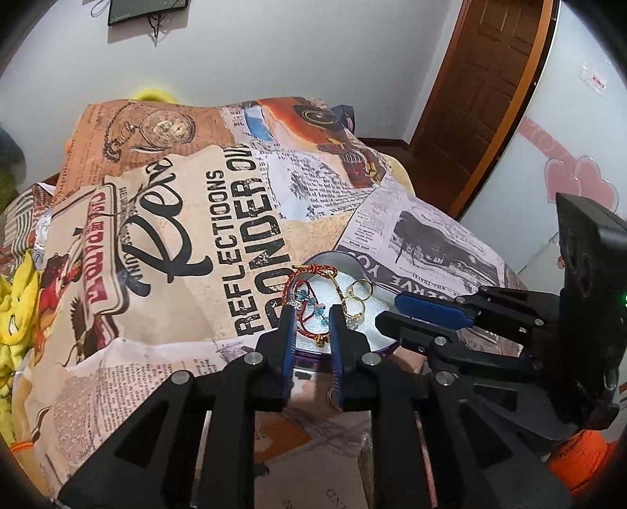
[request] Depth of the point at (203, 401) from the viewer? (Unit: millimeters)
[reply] 61mm.
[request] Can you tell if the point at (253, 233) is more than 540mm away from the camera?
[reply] No.
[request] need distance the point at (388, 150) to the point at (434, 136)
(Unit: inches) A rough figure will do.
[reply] 18in.
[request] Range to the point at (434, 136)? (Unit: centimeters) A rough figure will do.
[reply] 170cm.
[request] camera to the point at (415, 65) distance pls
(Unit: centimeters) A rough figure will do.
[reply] 137cm.
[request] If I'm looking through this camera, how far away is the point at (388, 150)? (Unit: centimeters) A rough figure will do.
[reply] 193cm.
